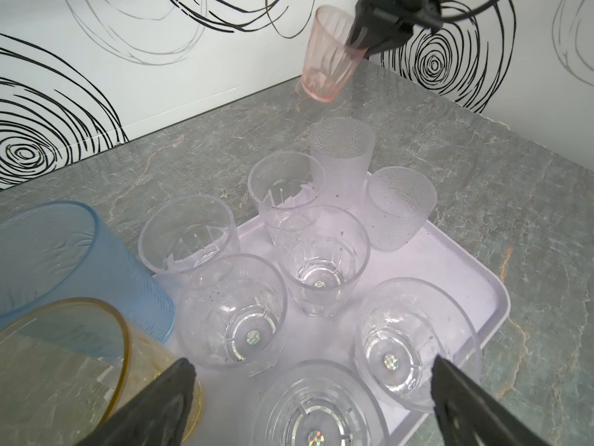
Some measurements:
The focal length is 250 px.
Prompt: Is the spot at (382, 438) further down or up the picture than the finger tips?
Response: down

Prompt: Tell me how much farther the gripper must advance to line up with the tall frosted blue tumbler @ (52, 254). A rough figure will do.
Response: 10 cm

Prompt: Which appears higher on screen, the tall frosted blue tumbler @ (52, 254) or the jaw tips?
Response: the tall frosted blue tumbler @ (52, 254)

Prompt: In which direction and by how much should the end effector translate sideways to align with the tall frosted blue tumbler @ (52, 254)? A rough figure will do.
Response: 20 cm left

